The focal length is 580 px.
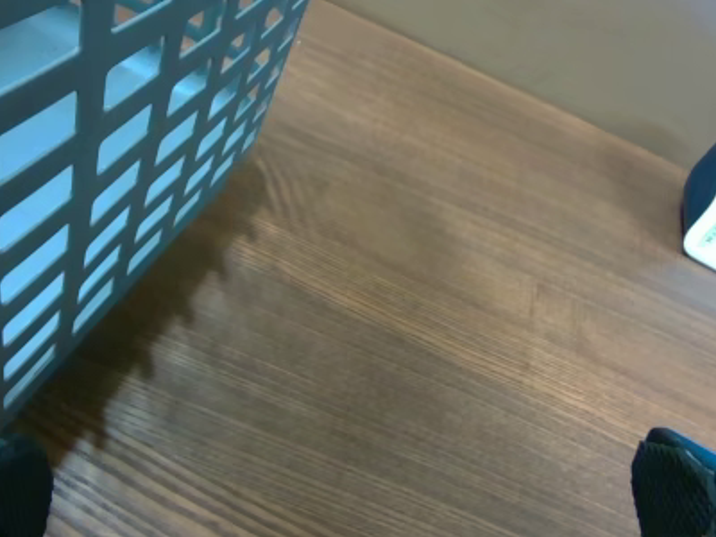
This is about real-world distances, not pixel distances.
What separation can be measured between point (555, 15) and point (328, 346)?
0.43 m

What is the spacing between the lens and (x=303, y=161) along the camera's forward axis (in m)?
0.42

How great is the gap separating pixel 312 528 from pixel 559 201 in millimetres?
351

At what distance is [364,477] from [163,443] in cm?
9.5

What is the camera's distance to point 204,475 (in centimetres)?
25.7

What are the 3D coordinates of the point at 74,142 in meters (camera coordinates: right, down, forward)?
(-0.068, -0.030, 0.138)

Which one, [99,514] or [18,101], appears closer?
[18,101]

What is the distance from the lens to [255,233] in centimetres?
36.0

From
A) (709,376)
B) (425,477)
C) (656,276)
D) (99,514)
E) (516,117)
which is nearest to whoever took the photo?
(99,514)

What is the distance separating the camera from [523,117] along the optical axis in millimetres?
574

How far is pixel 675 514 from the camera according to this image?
0.09 meters

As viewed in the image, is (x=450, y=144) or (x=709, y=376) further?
(x=450, y=144)

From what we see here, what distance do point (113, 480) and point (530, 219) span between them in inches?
13.79

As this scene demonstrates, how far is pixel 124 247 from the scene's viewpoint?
0.23 m

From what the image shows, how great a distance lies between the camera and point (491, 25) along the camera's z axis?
1.919 feet

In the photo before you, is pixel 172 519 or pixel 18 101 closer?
pixel 18 101

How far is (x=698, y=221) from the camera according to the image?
48.6 centimetres

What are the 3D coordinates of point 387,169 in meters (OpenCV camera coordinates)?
(0.023, -0.077, 0.447)

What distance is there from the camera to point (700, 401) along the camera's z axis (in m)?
0.39

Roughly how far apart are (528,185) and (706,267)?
16.9 cm

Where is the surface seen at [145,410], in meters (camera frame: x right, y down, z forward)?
(-0.098, 0.065, 0.267)

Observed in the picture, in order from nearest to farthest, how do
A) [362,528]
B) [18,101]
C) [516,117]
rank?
[18,101], [362,528], [516,117]

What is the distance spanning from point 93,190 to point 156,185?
0.07 metres
